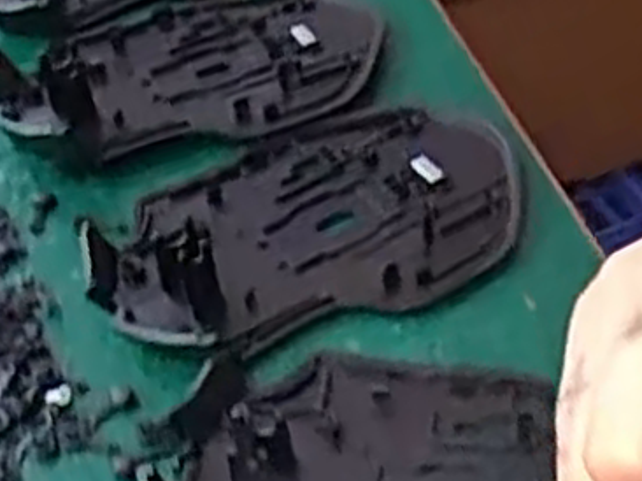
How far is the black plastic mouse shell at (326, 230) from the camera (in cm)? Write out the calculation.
Endpoints: (87, 276), (523, 185)
True size ~ 11.4 cm
Size in pixels = sqrt((523 - 87)**2 + (276 - 185)**2) = 445 px
Focal length ~ 1240 px
Distance = focal length * true size / size in pixels = 1240 * 11.4 / 445 = 31.8 cm
